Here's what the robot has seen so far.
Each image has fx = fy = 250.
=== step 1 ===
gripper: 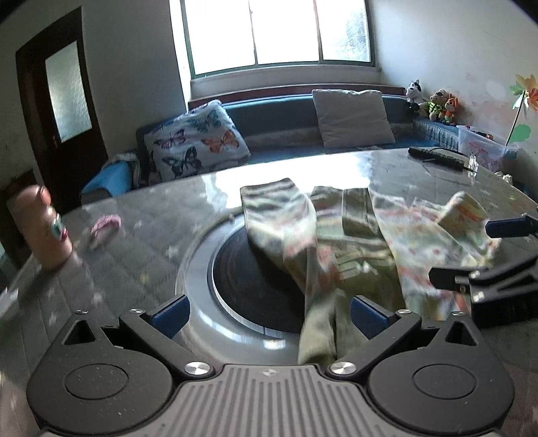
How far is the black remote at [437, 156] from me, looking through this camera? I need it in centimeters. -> 53.8 cm.
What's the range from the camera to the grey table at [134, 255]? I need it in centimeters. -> 35.3 cm.
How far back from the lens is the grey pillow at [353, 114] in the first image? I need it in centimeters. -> 169.8 cm.
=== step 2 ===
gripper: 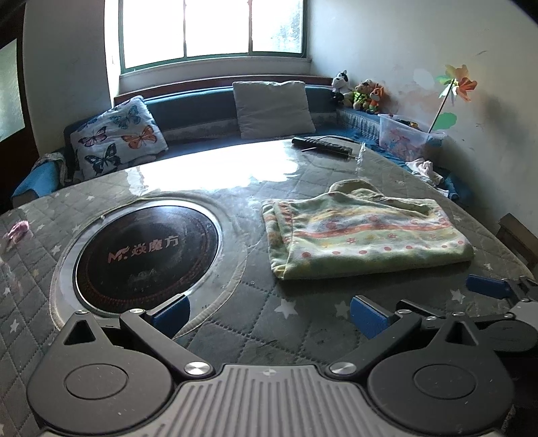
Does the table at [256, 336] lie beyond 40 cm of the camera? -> No.
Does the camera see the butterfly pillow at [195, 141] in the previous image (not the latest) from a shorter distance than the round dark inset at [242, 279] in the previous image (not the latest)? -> No.
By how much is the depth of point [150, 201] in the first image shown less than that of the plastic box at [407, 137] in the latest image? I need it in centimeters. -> 84.3 cm.
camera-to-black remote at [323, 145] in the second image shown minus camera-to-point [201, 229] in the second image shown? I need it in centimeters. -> 25.7 cm.
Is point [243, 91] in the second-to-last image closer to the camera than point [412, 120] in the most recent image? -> No.
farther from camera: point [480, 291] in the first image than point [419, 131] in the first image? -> No.
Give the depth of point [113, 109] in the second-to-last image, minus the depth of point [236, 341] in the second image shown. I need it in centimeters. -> 133.5 cm.
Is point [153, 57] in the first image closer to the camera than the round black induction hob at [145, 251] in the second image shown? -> No.
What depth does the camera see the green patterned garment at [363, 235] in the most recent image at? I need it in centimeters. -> 32.0 cm.
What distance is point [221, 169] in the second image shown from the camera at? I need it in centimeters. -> 54.6 cm.
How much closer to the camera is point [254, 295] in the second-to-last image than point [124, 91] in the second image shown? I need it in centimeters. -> 158.3 cm.
